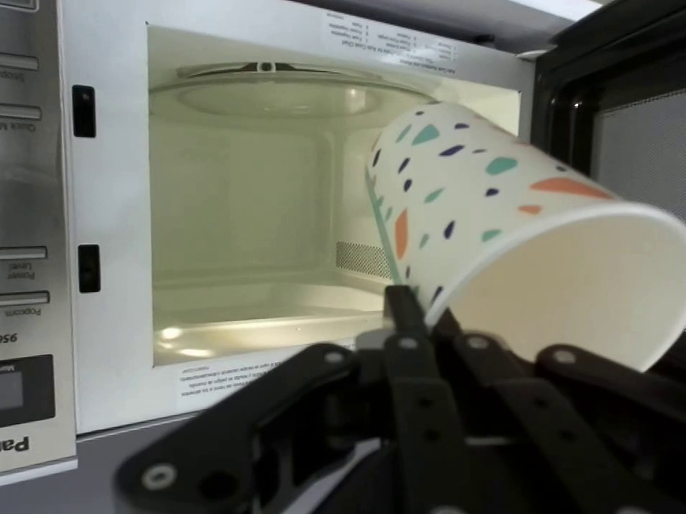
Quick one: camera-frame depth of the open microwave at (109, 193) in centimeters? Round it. Depth: 28cm.
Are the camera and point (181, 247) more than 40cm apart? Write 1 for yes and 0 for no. 1
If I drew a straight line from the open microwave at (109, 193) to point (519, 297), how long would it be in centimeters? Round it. Around 21cm.
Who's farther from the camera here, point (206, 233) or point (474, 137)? Farther: point (206, 233)
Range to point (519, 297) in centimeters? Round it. 21cm or so.
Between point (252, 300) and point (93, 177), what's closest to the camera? Point (93, 177) is the nearer one.
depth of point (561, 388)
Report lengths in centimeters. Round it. Roughly 12cm from the viewpoint.
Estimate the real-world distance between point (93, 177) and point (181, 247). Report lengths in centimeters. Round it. Close to 35cm.
